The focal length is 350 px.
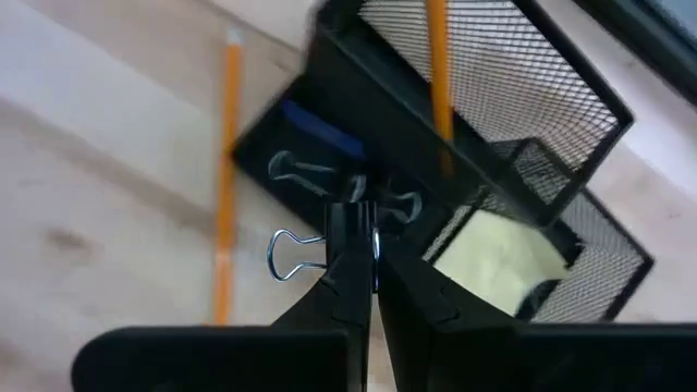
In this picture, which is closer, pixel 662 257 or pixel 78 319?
pixel 78 319

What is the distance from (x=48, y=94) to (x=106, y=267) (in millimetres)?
94

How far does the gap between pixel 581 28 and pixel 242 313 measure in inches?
10.91

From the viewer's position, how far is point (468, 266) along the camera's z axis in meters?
0.221

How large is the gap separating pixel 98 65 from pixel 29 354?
15.6 centimetres

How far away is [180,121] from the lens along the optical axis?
0.191 metres

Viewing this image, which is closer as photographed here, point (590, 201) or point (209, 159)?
point (209, 159)

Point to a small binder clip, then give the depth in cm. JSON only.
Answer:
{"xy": [351, 222], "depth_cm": 10.5}

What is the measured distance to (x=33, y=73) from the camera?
17.7 cm

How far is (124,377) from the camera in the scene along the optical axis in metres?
0.035

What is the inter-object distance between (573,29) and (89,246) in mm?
317

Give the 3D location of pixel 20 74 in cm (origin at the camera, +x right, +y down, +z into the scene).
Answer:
(-16.4, -6.0, 17.6)

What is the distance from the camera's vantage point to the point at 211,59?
191 mm

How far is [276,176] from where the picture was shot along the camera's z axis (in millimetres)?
199

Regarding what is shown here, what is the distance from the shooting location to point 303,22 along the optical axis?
198mm

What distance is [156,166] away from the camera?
19.0cm

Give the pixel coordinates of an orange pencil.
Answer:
[437,75]

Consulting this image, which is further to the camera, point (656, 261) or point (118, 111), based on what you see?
point (656, 261)

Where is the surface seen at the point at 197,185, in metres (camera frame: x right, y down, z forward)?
(-0.083, -0.005, 0.195)
